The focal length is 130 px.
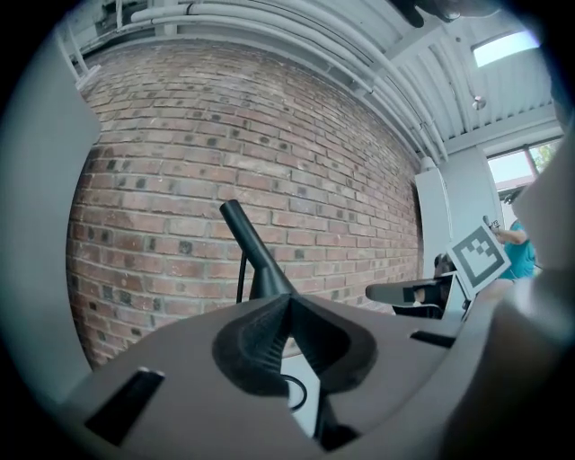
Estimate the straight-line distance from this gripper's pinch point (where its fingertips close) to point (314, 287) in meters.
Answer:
0.420

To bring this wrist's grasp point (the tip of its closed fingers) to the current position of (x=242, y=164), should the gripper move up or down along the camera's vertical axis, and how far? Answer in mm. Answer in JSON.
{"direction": "up", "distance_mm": 269}

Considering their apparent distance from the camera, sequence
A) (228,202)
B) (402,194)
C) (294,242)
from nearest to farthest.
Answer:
(228,202) < (294,242) < (402,194)

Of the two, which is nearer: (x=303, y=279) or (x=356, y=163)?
(x=303, y=279)

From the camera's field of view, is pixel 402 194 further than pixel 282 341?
Yes

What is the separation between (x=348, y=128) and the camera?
0.700 meters

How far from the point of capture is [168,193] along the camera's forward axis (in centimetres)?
31.2

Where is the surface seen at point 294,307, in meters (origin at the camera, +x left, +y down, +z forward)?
(-0.004, 0.061, 0.097)

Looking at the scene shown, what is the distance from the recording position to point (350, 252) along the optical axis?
0.585 meters

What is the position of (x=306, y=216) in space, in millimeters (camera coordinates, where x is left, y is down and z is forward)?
(-67, -50, 503)

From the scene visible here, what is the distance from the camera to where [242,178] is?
1.351 feet

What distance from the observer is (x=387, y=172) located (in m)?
0.853

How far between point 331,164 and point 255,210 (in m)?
0.429

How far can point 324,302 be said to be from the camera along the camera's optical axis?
0.302 ft

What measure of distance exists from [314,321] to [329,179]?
0.593 meters

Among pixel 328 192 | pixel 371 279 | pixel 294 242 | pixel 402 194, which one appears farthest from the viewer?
pixel 402 194

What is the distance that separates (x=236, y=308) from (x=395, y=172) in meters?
1.393

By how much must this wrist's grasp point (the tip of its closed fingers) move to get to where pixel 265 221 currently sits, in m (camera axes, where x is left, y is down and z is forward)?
(0.083, -0.079, 0.322)

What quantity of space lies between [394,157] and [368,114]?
1.532ft

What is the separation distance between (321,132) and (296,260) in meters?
0.623

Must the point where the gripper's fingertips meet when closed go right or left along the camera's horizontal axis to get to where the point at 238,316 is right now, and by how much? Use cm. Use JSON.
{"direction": "left", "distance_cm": 3.7}

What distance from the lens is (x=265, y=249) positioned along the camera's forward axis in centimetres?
26.0

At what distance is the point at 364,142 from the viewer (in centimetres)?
76.2

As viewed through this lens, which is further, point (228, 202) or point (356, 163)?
point (356, 163)

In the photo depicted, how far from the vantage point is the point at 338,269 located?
0.545 m

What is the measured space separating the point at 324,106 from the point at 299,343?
40.19 inches

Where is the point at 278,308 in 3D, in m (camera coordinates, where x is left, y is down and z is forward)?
(0.007, 0.057, 0.088)
